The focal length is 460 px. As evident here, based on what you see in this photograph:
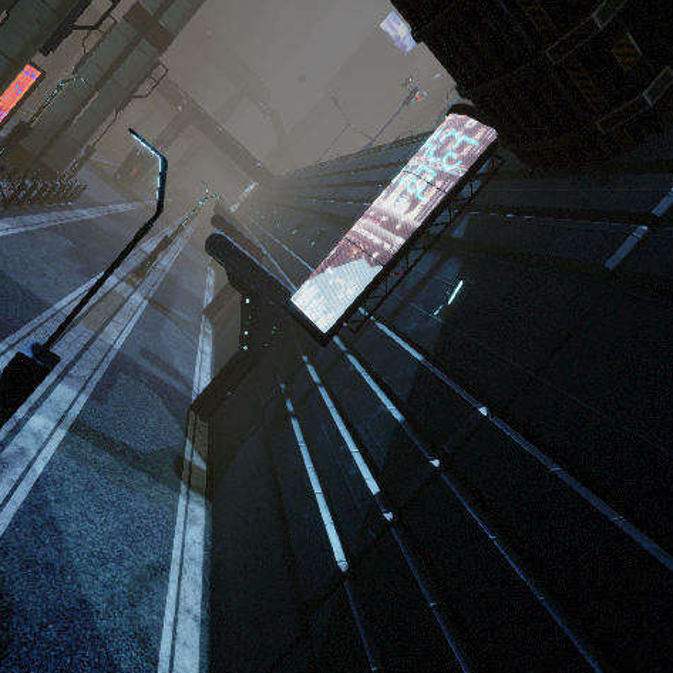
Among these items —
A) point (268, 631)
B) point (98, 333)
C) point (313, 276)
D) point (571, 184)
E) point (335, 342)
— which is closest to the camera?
point (268, 631)

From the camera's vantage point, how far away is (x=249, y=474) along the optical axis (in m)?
10.6

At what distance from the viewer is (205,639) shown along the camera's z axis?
7924 millimetres

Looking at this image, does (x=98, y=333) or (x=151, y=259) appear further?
(x=151, y=259)

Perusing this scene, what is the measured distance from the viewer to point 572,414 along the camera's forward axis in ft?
17.4

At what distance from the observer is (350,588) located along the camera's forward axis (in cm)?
601

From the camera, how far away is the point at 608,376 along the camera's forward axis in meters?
5.25

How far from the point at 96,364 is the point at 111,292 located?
20.8 ft

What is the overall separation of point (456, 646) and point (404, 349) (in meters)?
4.72

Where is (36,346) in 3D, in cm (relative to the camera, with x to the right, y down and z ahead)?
(-416, 12, 626)

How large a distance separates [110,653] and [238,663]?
5.88 ft

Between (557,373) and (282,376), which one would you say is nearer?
(557,373)

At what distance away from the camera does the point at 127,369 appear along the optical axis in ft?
44.6

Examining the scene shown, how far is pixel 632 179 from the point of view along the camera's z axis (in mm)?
6569

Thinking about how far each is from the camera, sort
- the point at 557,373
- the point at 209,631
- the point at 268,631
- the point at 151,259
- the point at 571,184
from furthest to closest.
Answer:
1. the point at 151,259
2. the point at 209,631
3. the point at 571,184
4. the point at 268,631
5. the point at 557,373

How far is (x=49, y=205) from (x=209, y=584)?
19.8 metres

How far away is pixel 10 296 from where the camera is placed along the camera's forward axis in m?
12.0

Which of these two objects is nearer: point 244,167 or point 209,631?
point 209,631

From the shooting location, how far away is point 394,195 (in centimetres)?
1465

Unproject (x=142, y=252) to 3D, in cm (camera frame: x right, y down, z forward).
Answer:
(-1182, -519, 2728)

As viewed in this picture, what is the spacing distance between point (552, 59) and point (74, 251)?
18.7m

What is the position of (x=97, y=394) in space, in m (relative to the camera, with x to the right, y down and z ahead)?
(-5.95, 1.41, 11.35)

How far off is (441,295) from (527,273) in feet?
6.28
